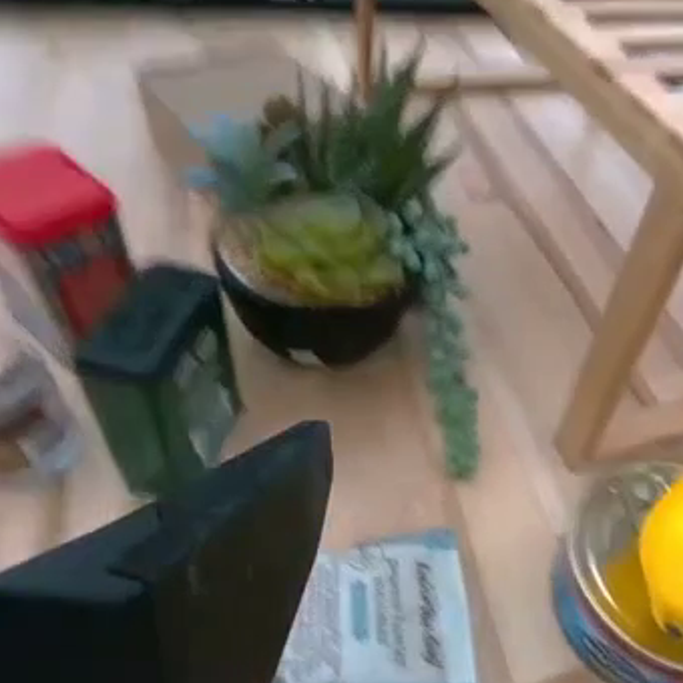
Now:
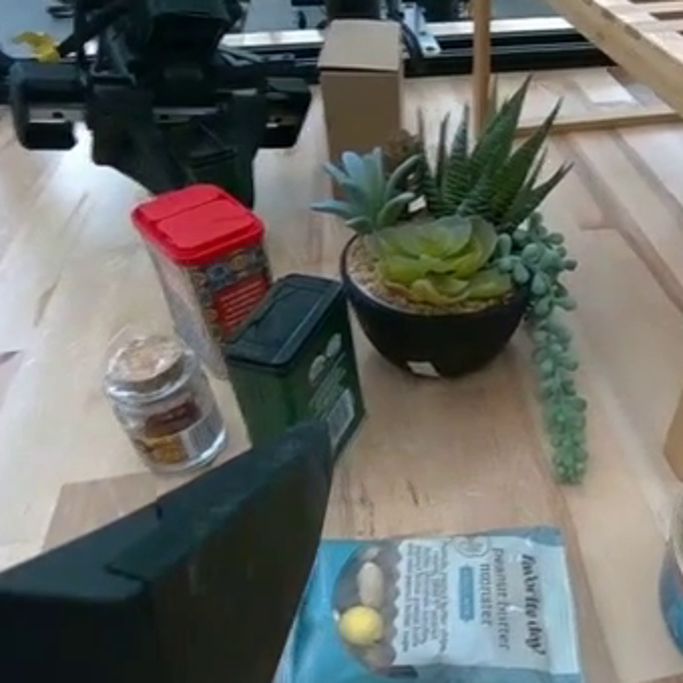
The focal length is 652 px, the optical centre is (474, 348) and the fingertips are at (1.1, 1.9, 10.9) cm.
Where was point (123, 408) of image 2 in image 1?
out of view
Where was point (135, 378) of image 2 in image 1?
out of view
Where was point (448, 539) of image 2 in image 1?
[340, 552]
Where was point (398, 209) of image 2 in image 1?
[276, 185]
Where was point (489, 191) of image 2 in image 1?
[378, 169]
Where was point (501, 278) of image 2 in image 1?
[392, 265]
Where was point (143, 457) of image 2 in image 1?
out of view
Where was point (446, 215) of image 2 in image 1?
[331, 194]
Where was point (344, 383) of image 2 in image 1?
[219, 380]
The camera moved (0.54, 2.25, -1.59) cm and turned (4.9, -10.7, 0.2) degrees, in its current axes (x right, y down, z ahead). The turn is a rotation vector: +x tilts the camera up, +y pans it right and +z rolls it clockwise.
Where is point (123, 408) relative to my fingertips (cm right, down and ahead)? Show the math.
In image 1: out of view, so can't triangulate
Estimated depth ~ 28.2 cm
Right of the camera = (x - centre x) * depth / focal length = (123 - 474) * 28.2 / 652 = -15.2 cm
Down from the camera = (y - centre y) * depth / focal length = (408 - 348) * 28.2 / 652 = 2.6 cm
From the fingertips = (right, down, depth) - fingertips = (-15.2, 2.6, 28.2) - (1.1, 1.9, 10.9) = (-16.3, 0.7, 17.3) cm
Is that point where the fingertips would close? no
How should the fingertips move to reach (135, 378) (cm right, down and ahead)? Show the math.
In image 1: out of view, so can't triangulate
Estimated depth ~ 27.5 cm
Right of the camera = (x - centre x) * depth / focal length = (135 - 474) * 27.5 / 652 = -14.3 cm
Down from the camera = (y - centre y) * depth / focal length = (378 - 348) * 27.5 / 652 = 1.3 cm
From the fingertips = (right, down, depth) - fingertips = (-14.3, 1.3, 27.5) - (1.1, 1.9, 10.9) = (-15.4, -0.6, 16.6) cm
Is that point where the fingertips would close? no
